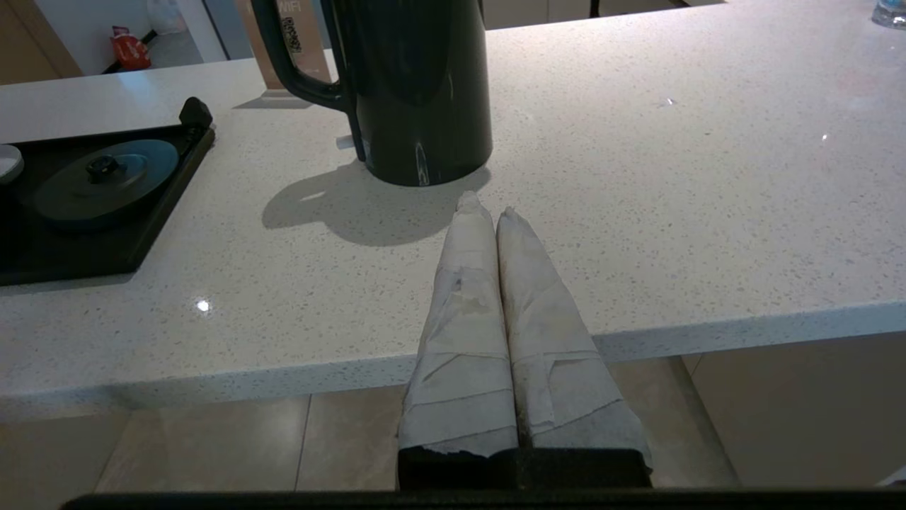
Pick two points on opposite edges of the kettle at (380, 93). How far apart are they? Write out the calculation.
Physical size ≈ 18.1 cm
Endpoints: (291, 93), (488, 93)
Size in pixels = 488 - 291 = 197 px
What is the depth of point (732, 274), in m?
0.340
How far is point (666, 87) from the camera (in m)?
0.541
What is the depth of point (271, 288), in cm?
36.7
